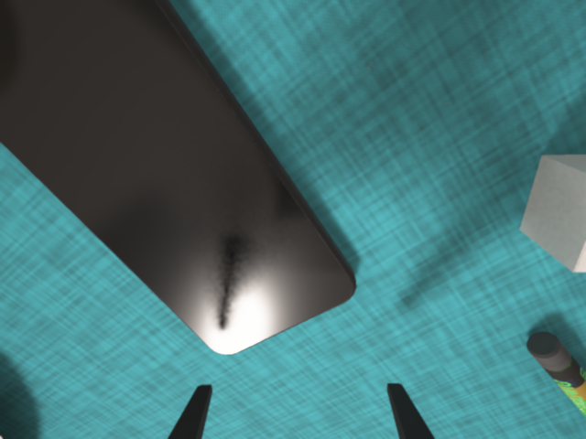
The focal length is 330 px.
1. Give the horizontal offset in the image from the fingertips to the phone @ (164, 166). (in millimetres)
46mm left.
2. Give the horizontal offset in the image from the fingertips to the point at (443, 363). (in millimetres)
70mm right.
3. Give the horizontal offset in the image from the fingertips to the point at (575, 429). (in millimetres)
148mm right.
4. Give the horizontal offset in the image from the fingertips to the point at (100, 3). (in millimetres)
56mm left.
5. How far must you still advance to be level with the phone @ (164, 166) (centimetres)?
Roughly 1.5cm.
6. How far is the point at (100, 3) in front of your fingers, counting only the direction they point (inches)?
Roughly 0.6in.
